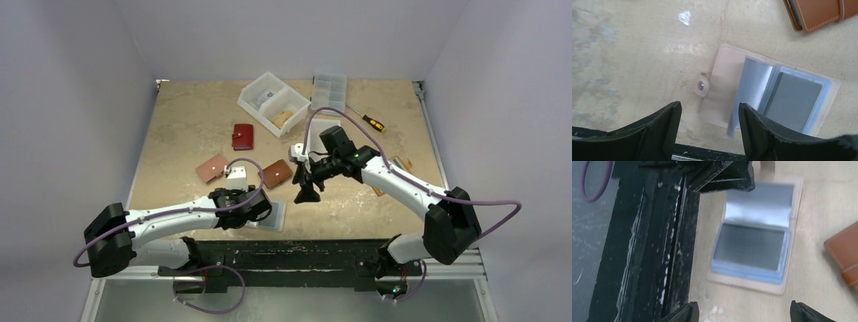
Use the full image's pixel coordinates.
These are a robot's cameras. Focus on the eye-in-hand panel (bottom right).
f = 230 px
> Looking at the image, is the holder at x=754, y=248 situated on the gripper's left or right?
right
> Looking at the image, is the black rail at x=648, y=260 situated on the gripper's left or right?
left
> What's the distance from my viewpoint to the holder at x=754, y=248?
approximately 29.8 centimeters
> What is the forward (approach-axis) distance from the jaw tips to the black rail at x=648, y=260?
approximately 13.9 centimeters
